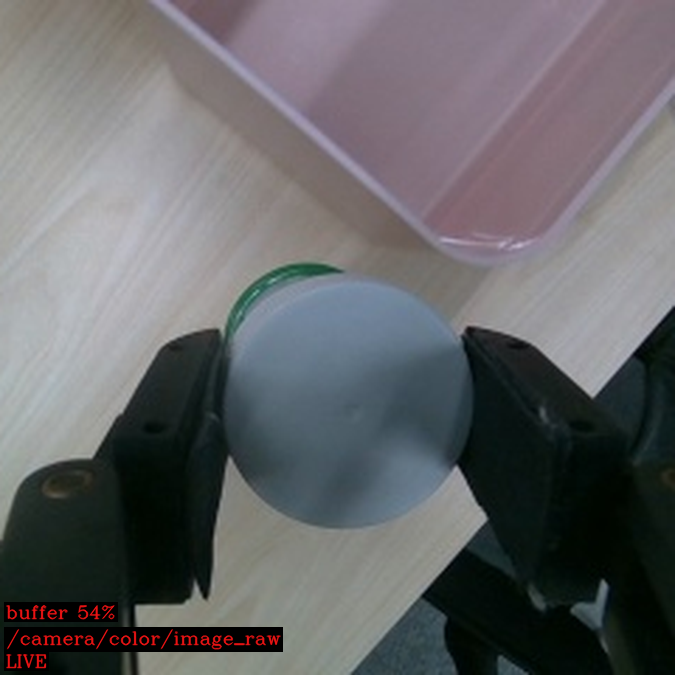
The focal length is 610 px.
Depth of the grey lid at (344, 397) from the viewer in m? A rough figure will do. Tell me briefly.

I'd say 0.09 m.

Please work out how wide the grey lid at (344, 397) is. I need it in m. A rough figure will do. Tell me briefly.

I'd estimate 0.04 m.

